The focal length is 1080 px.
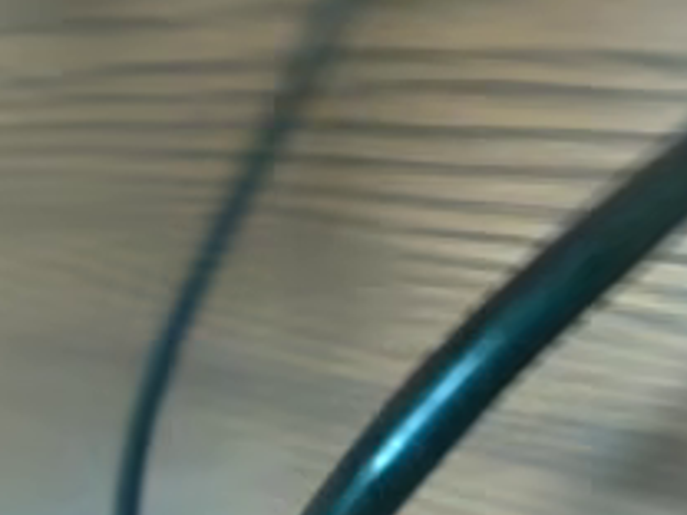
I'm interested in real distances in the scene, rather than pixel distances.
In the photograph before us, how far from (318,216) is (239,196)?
22 mm

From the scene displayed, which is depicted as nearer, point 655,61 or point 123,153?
point 655,61

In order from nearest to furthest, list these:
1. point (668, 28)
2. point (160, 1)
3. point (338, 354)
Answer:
point (668, 28)
point (338, 354)
point (160, 1)

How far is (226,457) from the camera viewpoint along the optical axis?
21.8 cm

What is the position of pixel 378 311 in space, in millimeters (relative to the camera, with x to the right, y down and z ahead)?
(6, 10, 190)

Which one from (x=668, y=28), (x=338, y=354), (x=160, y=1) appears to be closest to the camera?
(x=668, y=28)

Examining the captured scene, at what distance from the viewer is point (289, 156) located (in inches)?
7.95

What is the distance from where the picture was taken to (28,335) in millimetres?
265

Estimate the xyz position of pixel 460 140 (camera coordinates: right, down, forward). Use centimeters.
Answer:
(1.9, -1.9, 17.7)

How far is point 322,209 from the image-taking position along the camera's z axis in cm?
19.7

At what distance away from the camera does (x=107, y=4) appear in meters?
0.23

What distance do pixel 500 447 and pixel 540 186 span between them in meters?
0.04

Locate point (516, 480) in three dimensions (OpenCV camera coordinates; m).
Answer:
(0.027, 0.036, 0.173)

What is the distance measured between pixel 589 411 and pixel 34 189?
0.500 feet

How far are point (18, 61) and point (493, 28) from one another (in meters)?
0.14

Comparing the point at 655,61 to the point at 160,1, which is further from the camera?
the point at 160,1

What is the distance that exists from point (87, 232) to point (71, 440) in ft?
0.17

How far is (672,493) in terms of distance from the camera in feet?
0.51

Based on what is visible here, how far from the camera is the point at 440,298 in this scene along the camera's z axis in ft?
0.59

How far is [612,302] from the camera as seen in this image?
0.16 m

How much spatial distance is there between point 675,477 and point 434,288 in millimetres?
49

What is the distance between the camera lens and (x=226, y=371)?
0.22 meters
